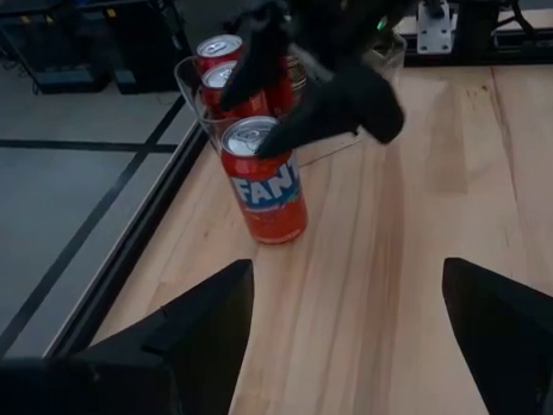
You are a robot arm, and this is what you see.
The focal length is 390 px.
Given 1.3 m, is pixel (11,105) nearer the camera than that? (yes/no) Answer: No.
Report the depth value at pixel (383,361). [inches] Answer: 12.0 in.
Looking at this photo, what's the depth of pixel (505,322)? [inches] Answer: 2.8 in.
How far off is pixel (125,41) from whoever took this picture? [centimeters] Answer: 241.4 cm.
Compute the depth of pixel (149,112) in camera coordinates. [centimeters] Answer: 242.9 cm.
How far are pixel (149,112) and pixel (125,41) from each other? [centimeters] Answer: 45.1 cm.
